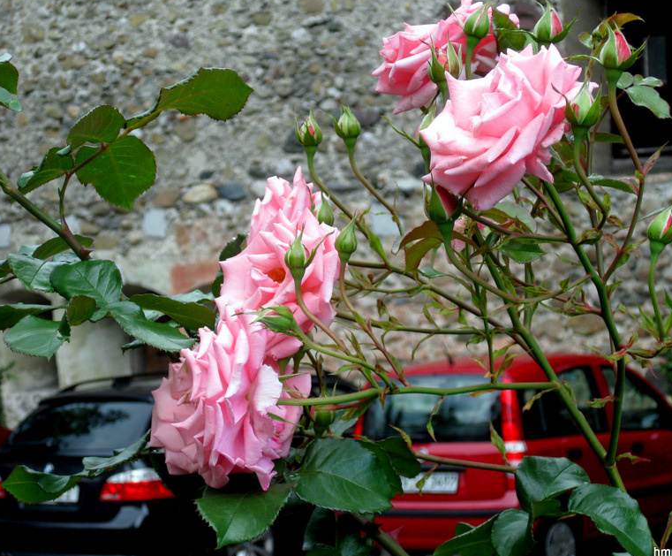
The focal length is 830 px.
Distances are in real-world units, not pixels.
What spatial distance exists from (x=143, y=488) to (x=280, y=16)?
4.52 m

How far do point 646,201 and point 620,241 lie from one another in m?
0.44

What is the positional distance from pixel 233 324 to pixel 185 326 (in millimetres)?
135

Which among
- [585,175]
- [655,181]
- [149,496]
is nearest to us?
[585,175]

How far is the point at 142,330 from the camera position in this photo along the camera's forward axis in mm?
785

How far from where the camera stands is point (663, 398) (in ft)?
19.3

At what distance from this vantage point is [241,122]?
7595mm

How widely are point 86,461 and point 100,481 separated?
14.2ft

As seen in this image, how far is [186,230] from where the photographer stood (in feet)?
25.2

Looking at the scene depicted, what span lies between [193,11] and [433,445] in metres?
4.88

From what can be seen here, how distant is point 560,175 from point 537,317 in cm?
623

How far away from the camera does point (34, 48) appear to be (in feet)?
26.6

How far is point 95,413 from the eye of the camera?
17.4 feet

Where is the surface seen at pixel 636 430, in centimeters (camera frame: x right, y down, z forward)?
(195, 99, 542)

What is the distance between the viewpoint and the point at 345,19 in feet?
24.3

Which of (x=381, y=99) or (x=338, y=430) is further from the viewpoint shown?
(x=381, y=99)

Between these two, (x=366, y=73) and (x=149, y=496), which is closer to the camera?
(x=149, y=496)

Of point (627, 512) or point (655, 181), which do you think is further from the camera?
point (655, 181)

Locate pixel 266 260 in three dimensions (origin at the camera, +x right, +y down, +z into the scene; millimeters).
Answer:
(-68, -17, 813)

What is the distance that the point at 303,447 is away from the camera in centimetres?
90

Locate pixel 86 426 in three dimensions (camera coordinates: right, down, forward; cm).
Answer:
(-157, 93, 525)

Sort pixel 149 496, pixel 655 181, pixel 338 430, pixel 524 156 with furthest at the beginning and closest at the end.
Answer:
pixel 655 181 → pixel 149 496 → pixel 338 430 → pixel 524 156

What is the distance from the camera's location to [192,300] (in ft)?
3.11
